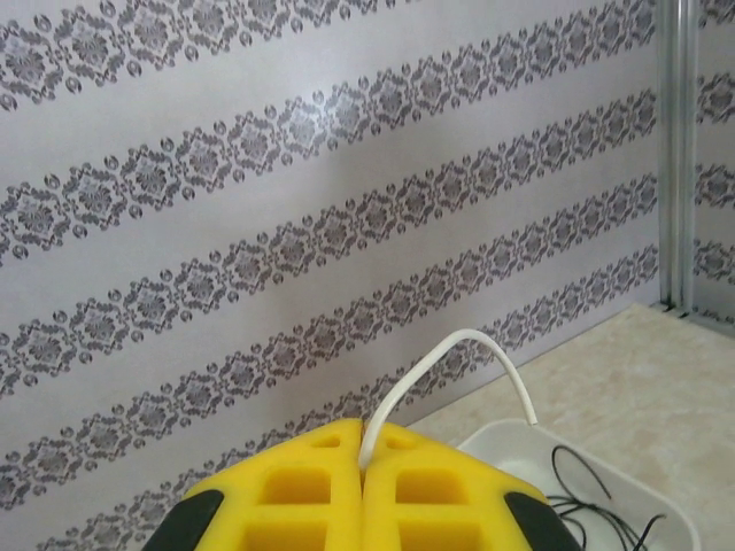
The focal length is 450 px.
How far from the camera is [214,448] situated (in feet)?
1.993

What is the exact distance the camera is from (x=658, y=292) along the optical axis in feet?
2.765

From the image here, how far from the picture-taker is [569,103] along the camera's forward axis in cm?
65.4

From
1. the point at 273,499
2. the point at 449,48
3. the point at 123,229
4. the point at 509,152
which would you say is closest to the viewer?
the point at 273,499

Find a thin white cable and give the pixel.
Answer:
(442, 350)

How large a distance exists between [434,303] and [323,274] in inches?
7.12

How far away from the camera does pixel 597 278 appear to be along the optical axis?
777 mm

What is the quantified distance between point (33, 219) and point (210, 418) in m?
0.312

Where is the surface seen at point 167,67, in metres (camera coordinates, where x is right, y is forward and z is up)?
(-0.201, 0.467, 0.221)

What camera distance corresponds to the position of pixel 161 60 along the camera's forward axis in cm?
46.3

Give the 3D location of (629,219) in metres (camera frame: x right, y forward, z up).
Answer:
(0.460, 0.763, 0.101)

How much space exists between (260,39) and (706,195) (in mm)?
722

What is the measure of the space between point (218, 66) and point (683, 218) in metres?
0.768

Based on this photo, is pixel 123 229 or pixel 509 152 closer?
pixel 123 229

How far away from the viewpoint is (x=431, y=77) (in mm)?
572

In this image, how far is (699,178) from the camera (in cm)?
72.2

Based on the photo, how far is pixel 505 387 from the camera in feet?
2.387

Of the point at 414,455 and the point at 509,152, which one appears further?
the point at 509,152
